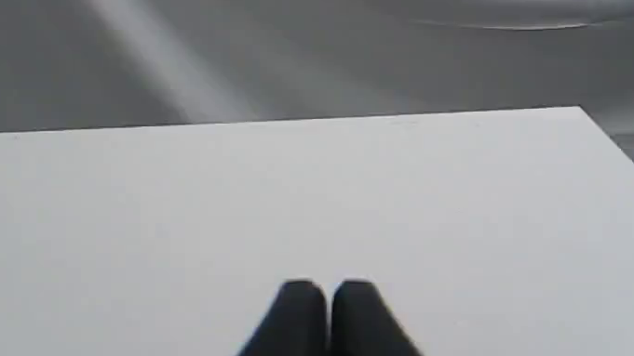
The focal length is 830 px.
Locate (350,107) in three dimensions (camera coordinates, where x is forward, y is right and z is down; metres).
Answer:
(1.031, 0.042, -0.088)

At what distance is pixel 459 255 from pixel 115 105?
0.57 meters

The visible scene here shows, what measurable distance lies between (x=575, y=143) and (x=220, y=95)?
1.542ft

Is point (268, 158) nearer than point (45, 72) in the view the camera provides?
Yes

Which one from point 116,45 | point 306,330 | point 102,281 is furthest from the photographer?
point 116,45

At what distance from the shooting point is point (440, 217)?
0.56m

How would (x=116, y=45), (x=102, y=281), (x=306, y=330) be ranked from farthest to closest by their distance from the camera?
(x=116, y=45), (x=102, y=281), (x=306, y=330)

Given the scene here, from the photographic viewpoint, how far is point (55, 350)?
1.400ft

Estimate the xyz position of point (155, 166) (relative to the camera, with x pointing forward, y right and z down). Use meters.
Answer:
(0.617, -0.119, -0.008)

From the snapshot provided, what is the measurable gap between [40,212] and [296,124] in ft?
0.75

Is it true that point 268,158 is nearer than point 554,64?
Yes

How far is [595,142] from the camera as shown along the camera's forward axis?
66.6 centimetres

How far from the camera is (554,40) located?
102.7 centimetres

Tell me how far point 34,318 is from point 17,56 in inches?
22.38

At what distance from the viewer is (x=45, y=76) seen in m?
0.95

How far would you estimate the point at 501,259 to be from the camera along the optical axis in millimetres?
514

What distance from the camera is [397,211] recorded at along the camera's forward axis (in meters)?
0.57

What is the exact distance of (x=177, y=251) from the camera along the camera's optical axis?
51.5cm

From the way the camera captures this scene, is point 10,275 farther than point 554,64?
No

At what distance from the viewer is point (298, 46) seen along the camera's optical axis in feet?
3.21

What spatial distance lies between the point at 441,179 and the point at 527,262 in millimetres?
114

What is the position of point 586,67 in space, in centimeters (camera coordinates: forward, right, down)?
(105.5, 34.2, -14.1)

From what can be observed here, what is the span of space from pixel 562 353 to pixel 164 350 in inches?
8.13
